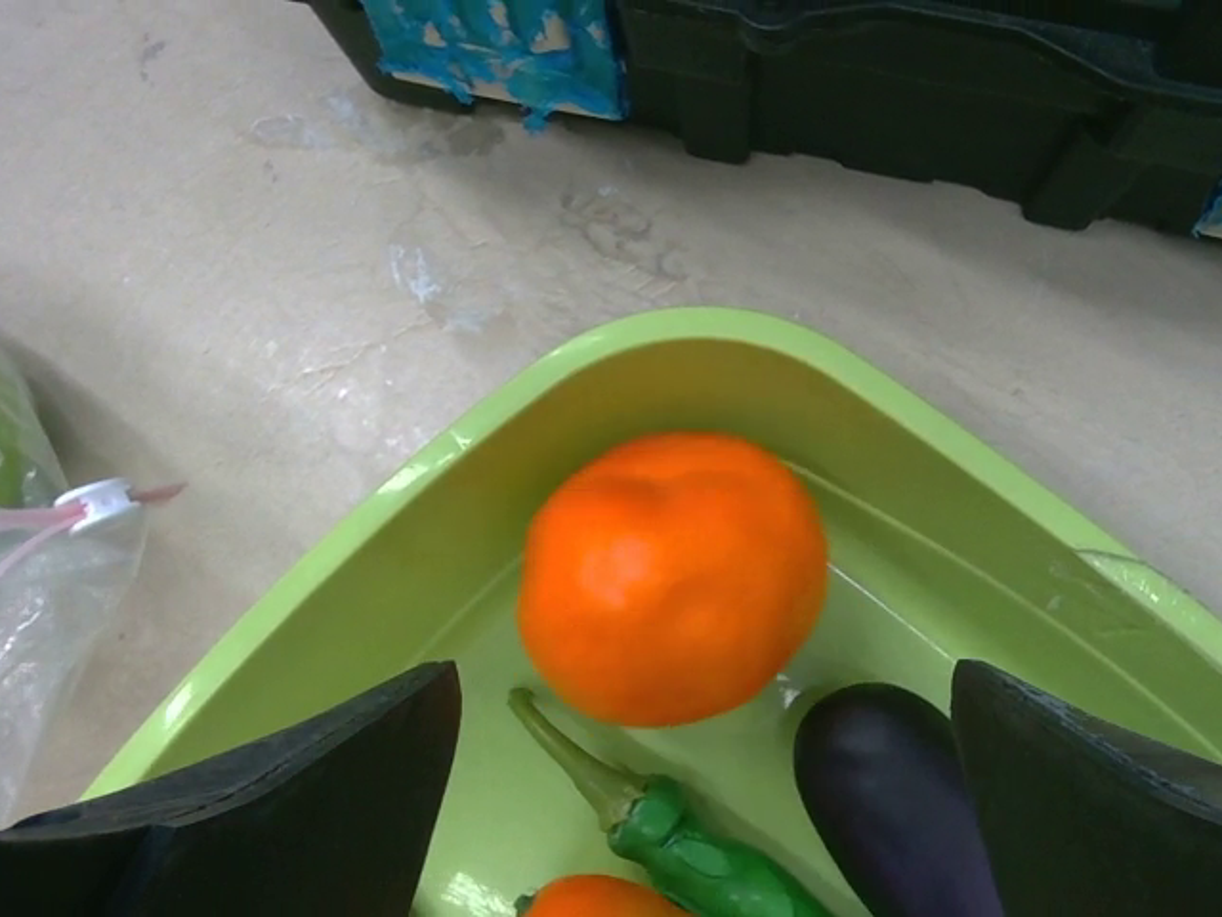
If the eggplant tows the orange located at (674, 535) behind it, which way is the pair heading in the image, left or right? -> right
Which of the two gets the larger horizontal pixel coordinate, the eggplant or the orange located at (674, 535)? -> the eggplant
